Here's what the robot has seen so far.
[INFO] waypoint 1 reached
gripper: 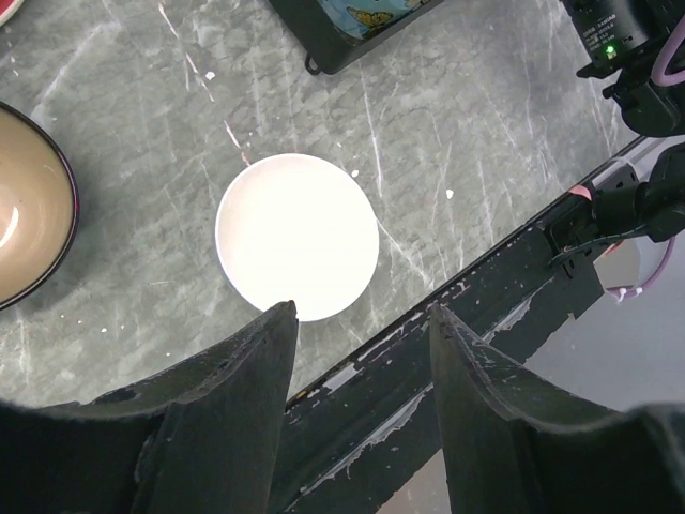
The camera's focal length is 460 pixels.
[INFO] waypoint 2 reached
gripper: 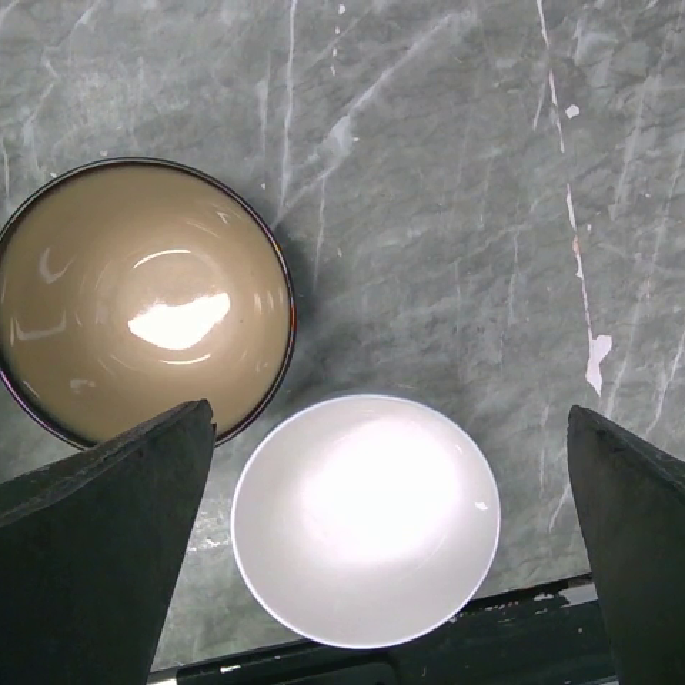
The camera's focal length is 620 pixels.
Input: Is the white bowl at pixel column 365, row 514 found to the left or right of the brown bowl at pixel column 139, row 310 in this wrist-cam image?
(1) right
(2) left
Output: 1
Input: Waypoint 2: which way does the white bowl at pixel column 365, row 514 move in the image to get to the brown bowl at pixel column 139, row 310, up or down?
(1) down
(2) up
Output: 2
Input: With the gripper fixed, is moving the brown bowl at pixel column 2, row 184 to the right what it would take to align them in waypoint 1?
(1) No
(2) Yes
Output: 2
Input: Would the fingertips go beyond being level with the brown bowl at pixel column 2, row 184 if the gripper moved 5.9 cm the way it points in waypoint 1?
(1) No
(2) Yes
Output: 1
